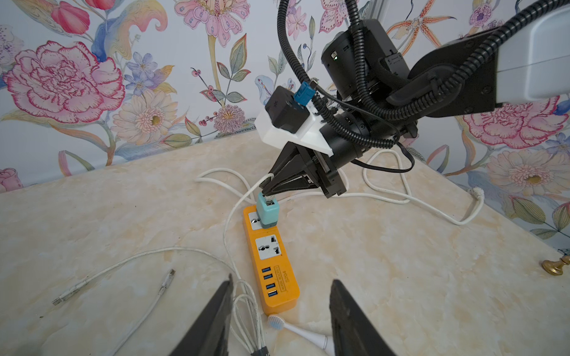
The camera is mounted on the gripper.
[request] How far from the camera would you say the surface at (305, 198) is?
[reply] 44.3 centimetres.
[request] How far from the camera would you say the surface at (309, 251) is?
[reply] 36.0 centimetres.
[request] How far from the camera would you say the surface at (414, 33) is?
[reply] 57.6 centimetres.
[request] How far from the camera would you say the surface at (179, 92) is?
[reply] 46.7 centimetres.
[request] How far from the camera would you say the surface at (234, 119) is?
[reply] 59.2 centimetres.
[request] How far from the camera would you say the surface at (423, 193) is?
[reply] 49.3 centimetres.
